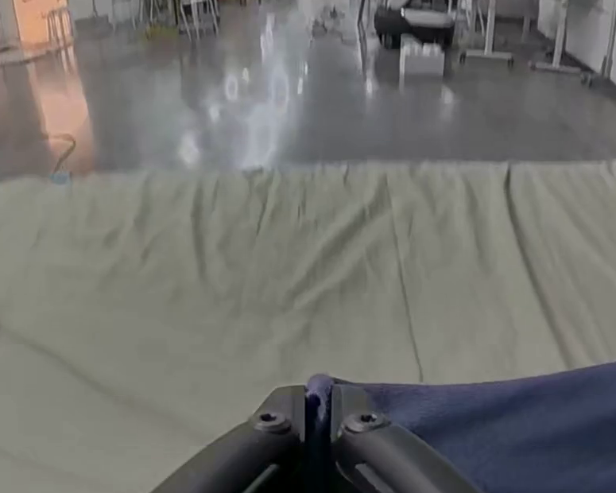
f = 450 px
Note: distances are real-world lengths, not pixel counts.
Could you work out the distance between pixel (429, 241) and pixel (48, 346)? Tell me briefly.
Around 1.8 ft.
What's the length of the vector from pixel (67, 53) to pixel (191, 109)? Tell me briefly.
10.4 ft or so.
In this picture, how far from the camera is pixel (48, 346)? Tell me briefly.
1.7 ft, roughly.
